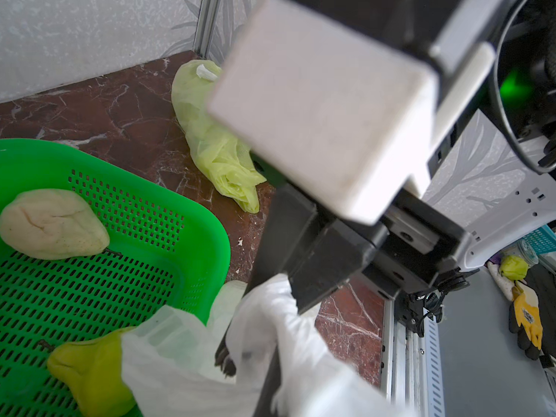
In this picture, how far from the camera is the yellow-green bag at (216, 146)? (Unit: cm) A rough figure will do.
42cm.

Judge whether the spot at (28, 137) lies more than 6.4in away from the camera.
Yes.

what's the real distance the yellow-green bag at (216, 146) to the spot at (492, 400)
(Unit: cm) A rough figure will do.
72cm.

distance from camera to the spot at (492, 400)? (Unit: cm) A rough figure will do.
48cm.

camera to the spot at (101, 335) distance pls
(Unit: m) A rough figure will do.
0.30m.

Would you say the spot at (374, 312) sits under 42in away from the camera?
Yes.

